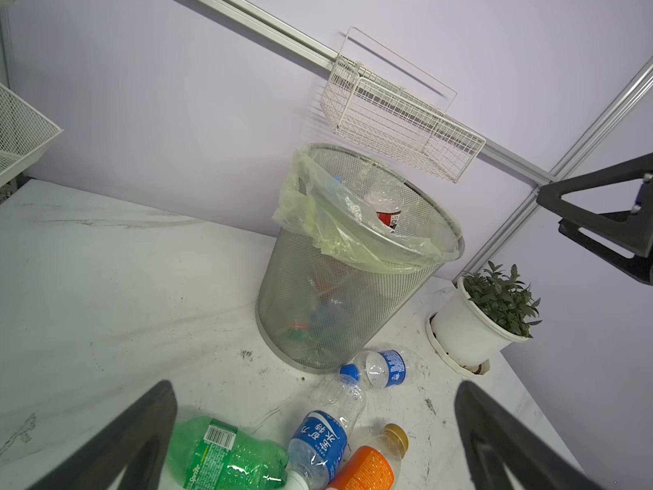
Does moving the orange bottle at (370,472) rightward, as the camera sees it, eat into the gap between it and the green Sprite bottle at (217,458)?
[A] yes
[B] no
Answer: [B] no
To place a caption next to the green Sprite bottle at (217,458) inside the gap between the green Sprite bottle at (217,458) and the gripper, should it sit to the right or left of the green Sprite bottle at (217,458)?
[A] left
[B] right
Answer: [B] right
